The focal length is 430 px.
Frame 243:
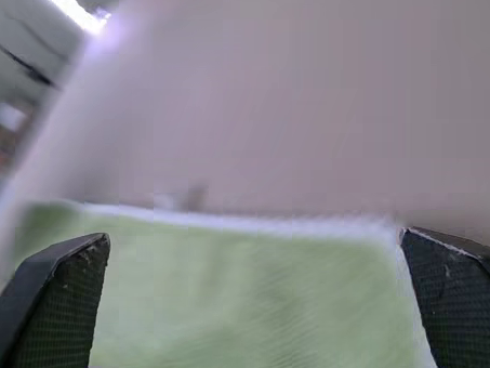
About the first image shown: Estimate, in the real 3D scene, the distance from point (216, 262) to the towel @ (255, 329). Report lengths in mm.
52 millimeters
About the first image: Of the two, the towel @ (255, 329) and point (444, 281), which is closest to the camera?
point (444, 281)
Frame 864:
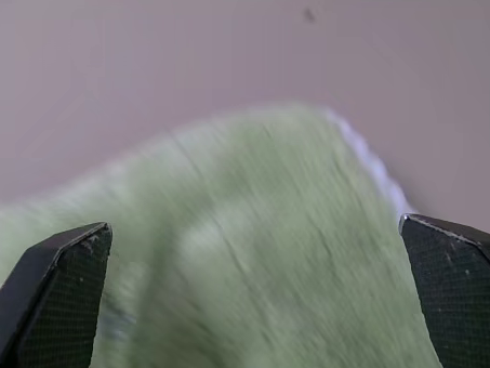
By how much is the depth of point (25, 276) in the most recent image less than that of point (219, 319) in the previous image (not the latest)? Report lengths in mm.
151 millimeters
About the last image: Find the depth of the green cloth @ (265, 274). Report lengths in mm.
113 millimeters
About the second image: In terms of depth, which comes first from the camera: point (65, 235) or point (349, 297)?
point (65, 235)
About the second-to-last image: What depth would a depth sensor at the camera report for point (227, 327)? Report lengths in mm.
210 millimeters
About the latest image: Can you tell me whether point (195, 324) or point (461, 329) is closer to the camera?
point (461, 329)
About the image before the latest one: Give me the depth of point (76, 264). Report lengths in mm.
78 millimeters
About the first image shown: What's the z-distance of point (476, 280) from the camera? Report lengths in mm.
72 millimeters
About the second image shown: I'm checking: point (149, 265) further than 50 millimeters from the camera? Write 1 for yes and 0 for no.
1
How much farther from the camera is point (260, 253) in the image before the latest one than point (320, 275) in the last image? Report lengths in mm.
103 millimeters
